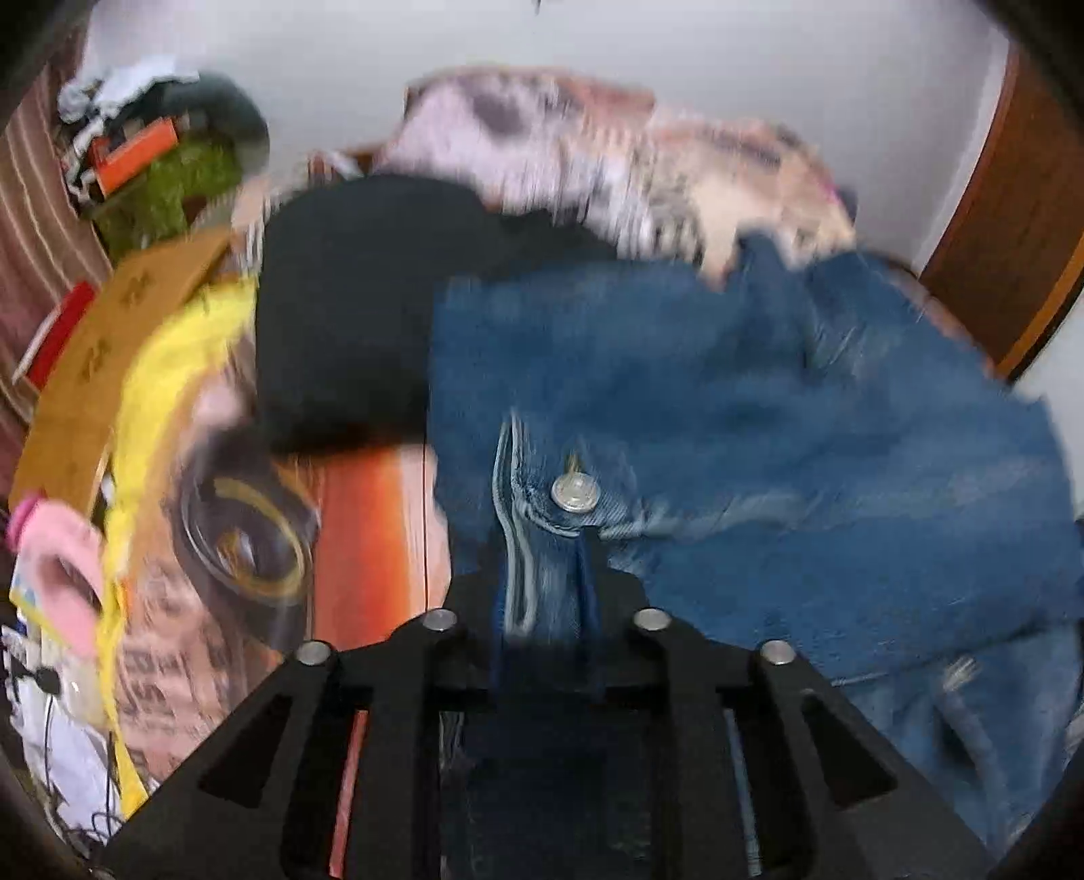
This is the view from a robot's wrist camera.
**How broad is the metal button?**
Approximately 0.7 inches

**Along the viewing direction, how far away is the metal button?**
Approximately 5.5 inches

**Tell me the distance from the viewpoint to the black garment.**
Approximately 8.1 inches

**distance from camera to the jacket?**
Approximately 5.4 inches

